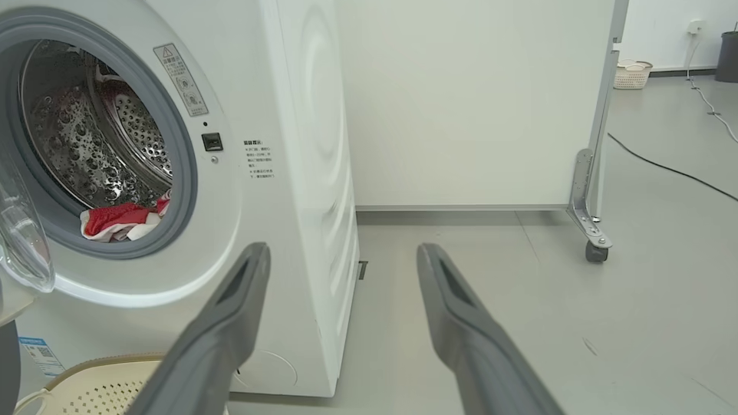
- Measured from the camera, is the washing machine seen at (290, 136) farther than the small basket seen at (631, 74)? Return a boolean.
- False
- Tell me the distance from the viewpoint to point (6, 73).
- About 0.469 m from the camera.
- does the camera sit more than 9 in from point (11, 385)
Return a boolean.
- True
